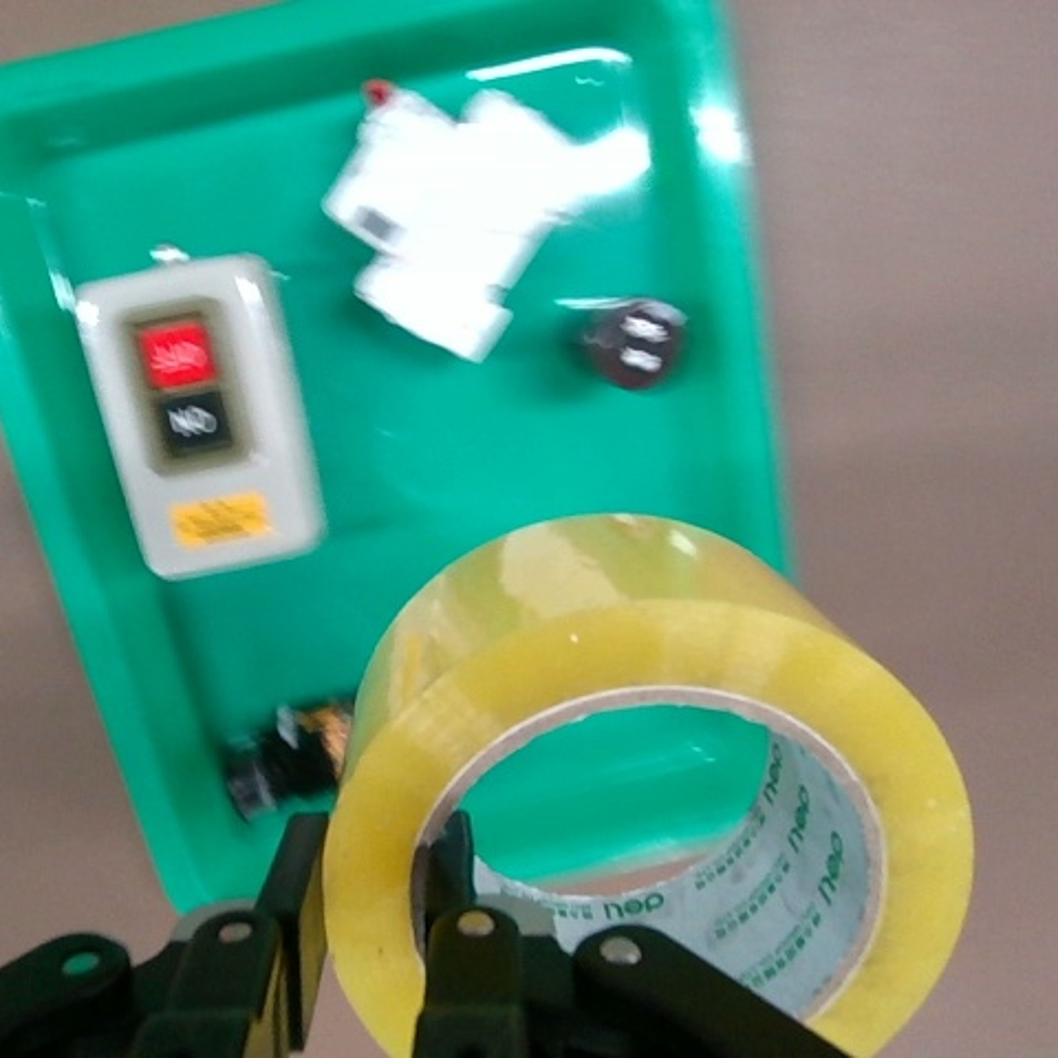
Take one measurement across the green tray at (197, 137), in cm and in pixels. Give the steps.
Actual span ≈ 26.3 cm
Edges: (32, 512), (753, 256)
Span in the image = √((753 - 32)² + (512 - 256)²) = 765 px
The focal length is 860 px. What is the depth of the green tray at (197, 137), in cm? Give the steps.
Distance = focal length × actual span / span in the image = 860 × 26.3 / 765 = 29.6 cm
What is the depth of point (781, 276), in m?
0.321
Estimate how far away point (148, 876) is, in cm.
37.0
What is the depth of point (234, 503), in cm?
27.7
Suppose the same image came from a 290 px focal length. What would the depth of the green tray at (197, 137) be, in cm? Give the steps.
Distance = focal length × actual span / span in the image = 290 × 26.3 / 765 = 10.0 cm
